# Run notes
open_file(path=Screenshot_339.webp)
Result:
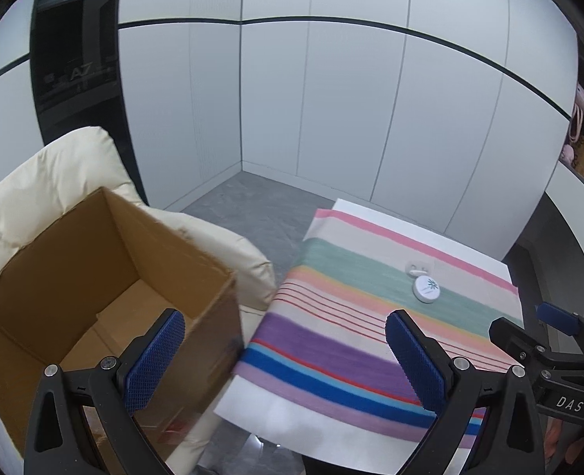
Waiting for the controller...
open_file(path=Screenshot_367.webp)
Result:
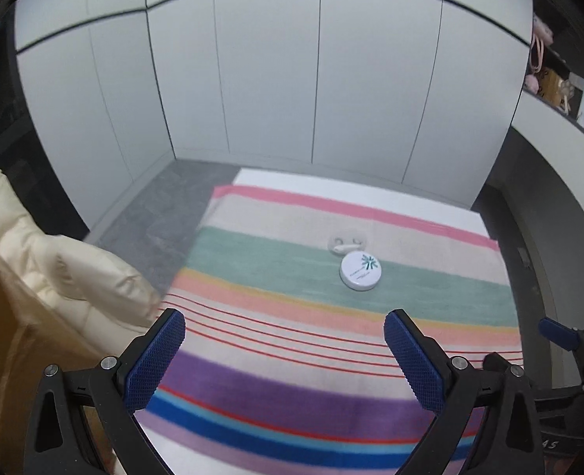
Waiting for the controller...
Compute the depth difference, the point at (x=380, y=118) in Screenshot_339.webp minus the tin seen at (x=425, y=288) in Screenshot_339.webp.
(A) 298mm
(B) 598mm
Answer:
(B)
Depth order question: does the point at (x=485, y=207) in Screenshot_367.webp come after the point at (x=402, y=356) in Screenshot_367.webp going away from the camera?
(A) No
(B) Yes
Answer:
(B)
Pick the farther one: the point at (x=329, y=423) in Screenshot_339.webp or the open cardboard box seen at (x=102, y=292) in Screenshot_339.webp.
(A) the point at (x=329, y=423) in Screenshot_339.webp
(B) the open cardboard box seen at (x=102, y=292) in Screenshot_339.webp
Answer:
(B)
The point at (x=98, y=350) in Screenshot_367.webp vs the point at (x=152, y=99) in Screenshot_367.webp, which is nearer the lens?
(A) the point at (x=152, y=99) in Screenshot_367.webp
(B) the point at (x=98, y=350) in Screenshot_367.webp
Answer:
(B)
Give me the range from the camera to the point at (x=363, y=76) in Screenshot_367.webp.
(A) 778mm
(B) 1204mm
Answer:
(A)
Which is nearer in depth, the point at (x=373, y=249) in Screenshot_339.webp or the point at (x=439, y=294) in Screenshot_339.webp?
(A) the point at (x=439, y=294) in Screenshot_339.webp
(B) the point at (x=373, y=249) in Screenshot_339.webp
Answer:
(A)
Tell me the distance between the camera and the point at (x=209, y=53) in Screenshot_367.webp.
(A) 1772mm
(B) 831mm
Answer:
(B)
